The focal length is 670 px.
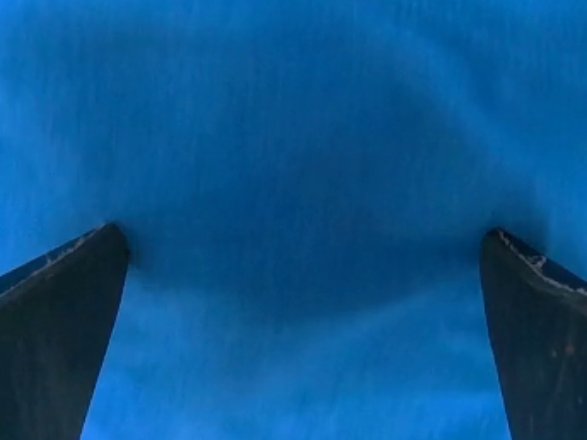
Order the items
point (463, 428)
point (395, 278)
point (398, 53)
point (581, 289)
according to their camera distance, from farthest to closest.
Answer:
1. point (463, 428)
2. point (395, 278)
3. point (398, 53)
4. point (581, 289)

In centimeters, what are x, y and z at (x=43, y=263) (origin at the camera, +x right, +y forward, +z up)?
(-4.5, 12.2, -0.8)

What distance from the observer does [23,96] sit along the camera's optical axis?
0.144 m

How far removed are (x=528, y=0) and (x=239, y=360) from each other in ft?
0.355

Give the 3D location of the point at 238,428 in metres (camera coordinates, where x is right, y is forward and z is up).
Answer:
(-0.015, 0.184, -0.056)

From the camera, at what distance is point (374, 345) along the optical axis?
6.47 inches

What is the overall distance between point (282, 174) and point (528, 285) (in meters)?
0.056

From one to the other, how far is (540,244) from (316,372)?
0.209 feet

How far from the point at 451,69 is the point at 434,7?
0.012 metres

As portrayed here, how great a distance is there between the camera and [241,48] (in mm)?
132

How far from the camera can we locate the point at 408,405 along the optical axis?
0.173 meters

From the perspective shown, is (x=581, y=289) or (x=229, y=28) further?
(x=229, y=28)

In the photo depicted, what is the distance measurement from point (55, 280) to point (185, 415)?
0.079m

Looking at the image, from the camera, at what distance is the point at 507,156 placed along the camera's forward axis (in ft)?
0.449

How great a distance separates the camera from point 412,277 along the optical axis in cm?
15.3

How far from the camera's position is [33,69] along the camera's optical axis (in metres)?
0.141

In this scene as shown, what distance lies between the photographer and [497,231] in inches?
5.61

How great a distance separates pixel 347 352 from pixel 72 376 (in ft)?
0.221

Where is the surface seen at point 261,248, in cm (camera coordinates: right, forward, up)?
(-0.7, 15.4, -0.6)

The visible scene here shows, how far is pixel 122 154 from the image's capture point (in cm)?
14.8

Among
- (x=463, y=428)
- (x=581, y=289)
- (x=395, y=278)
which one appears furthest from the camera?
(x=463, y=428)

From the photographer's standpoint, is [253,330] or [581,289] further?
[253,330]

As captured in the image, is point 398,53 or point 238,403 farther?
point 238,403
